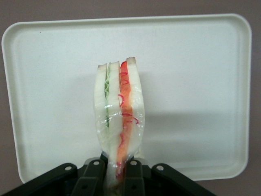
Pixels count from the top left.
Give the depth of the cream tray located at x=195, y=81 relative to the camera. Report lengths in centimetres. 25.8 centimetres
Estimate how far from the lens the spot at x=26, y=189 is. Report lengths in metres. 0.090 metres
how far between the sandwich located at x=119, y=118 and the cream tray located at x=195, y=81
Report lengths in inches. 6.9 inches
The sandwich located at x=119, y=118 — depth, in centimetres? 13.4 centimetres
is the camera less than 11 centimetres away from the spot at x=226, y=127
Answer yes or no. no
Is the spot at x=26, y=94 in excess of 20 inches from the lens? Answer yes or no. no
